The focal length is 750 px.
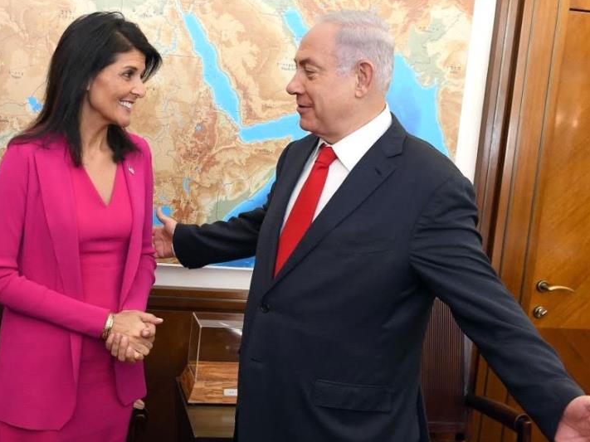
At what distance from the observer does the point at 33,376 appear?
2152 millimetres

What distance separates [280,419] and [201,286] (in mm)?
1400

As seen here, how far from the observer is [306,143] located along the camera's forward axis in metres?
2.31

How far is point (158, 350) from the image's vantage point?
3.28 meters

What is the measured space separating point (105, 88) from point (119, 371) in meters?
0.86

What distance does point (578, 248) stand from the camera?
3559mm

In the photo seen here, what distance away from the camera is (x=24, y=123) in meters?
3.01

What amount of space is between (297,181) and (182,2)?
4.13 ft

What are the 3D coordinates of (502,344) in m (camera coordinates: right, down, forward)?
(0.48, 0.29, 1.73)

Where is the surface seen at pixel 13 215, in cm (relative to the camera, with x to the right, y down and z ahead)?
(-79, -2, 212)

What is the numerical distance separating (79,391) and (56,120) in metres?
0.81

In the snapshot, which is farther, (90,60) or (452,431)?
(452,431)

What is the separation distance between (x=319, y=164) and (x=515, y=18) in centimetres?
167

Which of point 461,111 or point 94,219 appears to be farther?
point 461,111

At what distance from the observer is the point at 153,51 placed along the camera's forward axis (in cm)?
241

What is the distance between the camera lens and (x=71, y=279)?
7.08 feet

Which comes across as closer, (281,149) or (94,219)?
(94,219)

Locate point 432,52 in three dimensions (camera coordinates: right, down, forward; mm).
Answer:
(610, -746, 3325)

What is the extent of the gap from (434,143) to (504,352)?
1.80 meters

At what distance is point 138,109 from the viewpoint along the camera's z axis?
3.09 meters

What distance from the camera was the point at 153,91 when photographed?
10.1 feet
